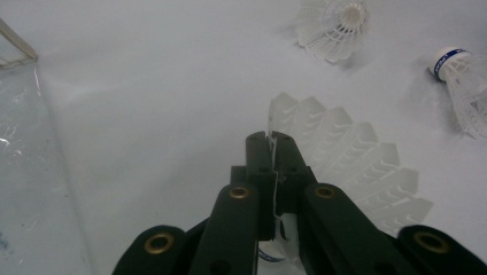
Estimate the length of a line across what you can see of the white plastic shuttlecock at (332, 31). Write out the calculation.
Physical span ≈ 6.9 cm
Edge pixels: (296, 31), (363, 31)
Span in the image = 363 - 296 = 67 px
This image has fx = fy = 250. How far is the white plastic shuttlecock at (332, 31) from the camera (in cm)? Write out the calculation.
Distance from the camera = focal length · physical span / span in the image = 250 · 6.9 / 67 = 25.7 cm
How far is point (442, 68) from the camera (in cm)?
20.7
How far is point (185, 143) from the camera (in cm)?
17.5
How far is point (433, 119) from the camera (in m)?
0.195
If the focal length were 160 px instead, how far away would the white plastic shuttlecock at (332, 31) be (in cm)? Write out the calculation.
Distance from the camera = focal length · physical span / span in the image = 160 · 6.9 / 67 = 16.5 cm
